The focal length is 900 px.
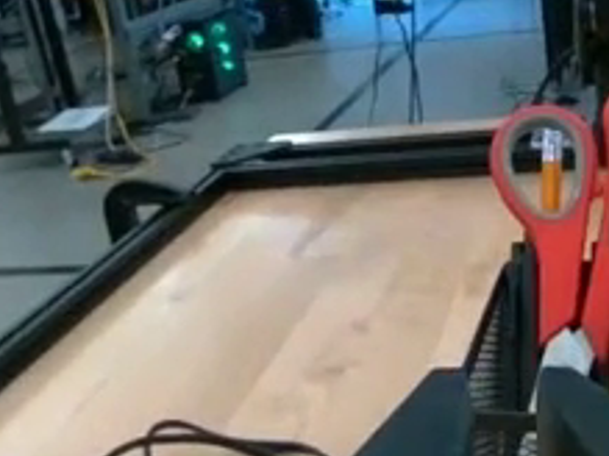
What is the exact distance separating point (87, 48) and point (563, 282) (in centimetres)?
465.9

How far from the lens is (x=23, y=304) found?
2.883 m

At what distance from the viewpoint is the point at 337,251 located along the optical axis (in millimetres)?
662

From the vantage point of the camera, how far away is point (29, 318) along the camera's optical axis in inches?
24.08

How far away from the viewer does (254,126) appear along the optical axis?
409.4 centimetres

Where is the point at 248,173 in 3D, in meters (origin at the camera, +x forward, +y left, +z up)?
(0.841, 0.048, 0.050)

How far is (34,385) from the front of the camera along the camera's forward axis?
0.559m

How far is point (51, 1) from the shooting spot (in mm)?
4402

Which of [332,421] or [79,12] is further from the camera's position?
[79,12]

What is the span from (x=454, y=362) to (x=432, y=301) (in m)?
0.079

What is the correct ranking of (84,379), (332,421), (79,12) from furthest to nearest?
(79,12), (84,379), (332,421)

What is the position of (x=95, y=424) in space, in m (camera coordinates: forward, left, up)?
(0.501, 0.111, -0.106)

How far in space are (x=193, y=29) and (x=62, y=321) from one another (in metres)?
4.328

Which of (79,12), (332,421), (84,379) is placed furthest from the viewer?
(79,12)

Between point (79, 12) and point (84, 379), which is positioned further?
point (79, 12)

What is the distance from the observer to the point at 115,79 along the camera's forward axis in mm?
4485

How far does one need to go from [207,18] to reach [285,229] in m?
4.260

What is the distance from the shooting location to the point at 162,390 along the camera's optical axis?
1.706ft

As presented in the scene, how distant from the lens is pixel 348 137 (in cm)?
87.1

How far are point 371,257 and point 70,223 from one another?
3.040 meters

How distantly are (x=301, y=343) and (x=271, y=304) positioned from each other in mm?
65

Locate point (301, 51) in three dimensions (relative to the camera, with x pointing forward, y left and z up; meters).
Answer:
(5.324, 0.002, 1.031)
